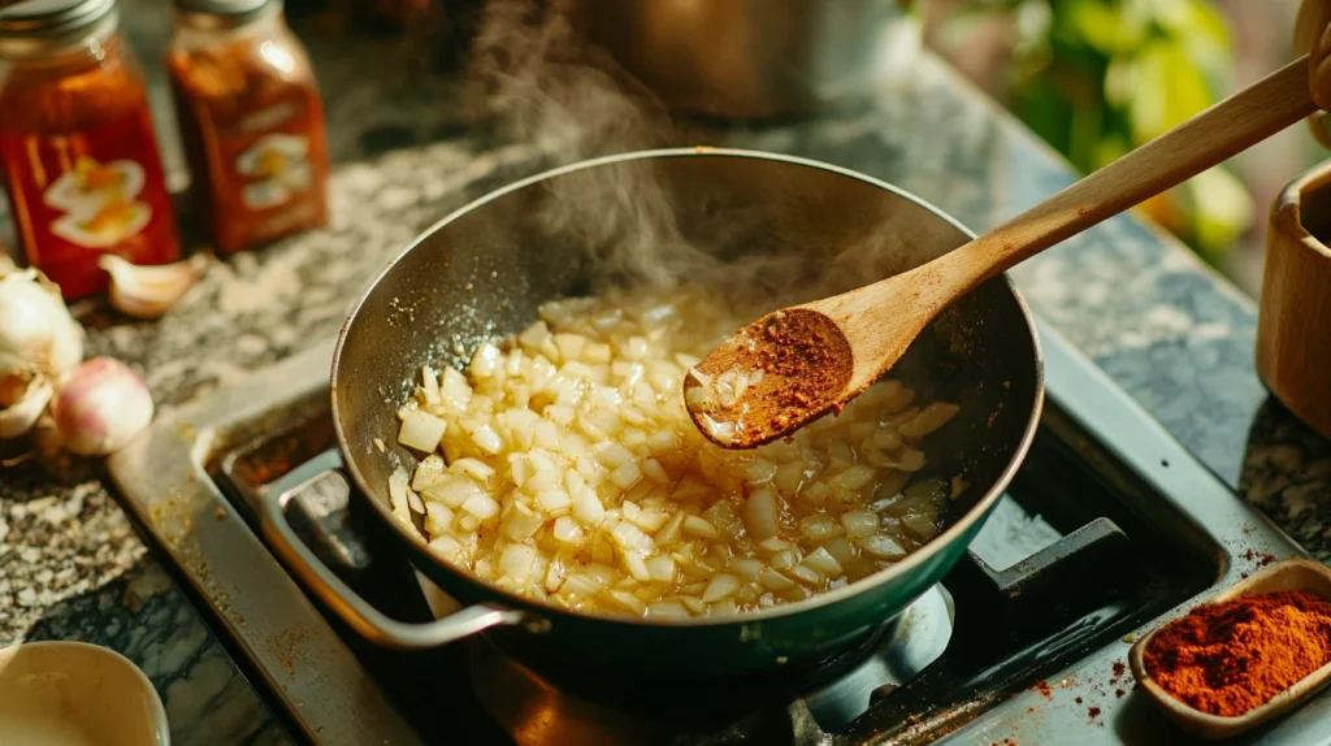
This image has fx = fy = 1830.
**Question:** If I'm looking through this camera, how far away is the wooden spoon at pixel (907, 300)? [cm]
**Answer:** 66 cm.

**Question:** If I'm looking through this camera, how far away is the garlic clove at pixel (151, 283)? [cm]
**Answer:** 79 cm.

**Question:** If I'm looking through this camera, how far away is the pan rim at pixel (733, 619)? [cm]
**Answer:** 56 cm.

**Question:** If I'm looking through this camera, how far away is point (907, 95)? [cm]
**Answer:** 94 cm.

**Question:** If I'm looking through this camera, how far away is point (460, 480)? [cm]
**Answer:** 69 cm.

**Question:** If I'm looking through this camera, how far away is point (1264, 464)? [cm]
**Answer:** 72 cm.

